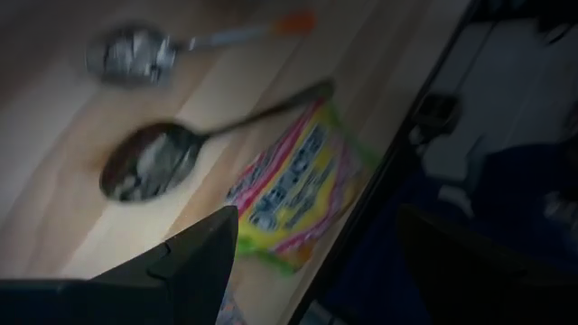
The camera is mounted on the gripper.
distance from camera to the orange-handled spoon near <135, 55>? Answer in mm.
Roughly 149 millimetres.
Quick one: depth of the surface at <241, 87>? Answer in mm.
The camera is 215 millimetres from the surface at <241, 87>.
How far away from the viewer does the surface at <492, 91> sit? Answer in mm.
I'd say 2666 millimetres.
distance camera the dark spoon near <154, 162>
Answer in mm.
Maybe 167 millimetres.
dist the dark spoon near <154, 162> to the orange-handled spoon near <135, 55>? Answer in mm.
~58 millimetres
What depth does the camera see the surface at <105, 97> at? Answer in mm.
It's about 162 millimetres away.
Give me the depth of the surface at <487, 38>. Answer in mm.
I'd say 2313 millimetres.
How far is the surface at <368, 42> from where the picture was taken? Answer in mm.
It's about 293 millimetres away.
